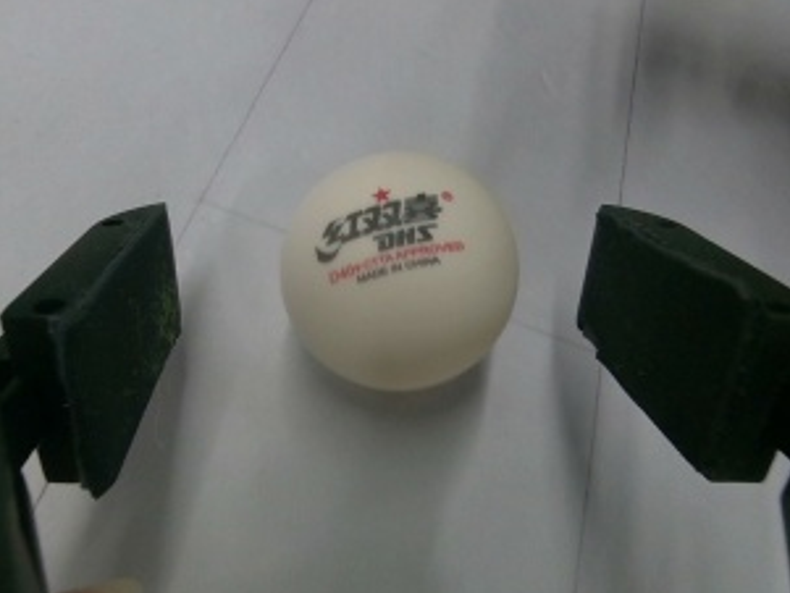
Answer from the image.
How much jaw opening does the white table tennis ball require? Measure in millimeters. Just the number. 36
